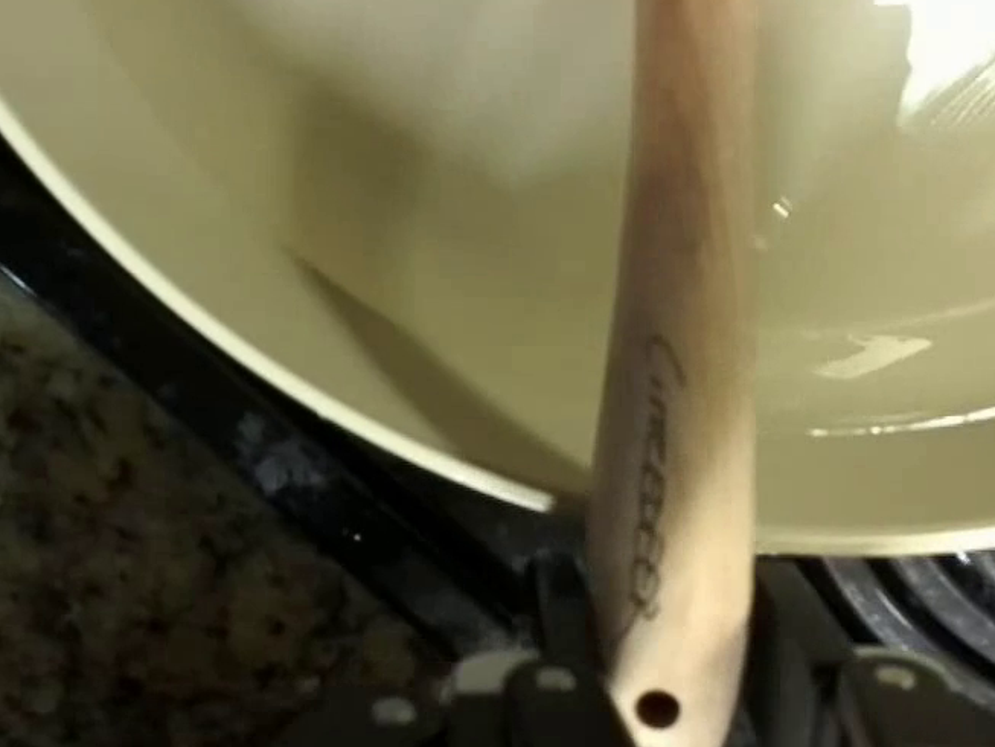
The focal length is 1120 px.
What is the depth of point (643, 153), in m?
0.148
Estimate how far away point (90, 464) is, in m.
0.307
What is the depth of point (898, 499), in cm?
18.9
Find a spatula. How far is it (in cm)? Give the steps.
Location: (675, 439)
Edges: (603, 387), (754, 391)
Size in the image = √((754 - 603)² + (391 - 387)²) = 151 px
Actual size ≈ 2.0 cm
Depth = focal length × actual size / size in the image = 1120 × 2.0 / 151 = 14.8 cm
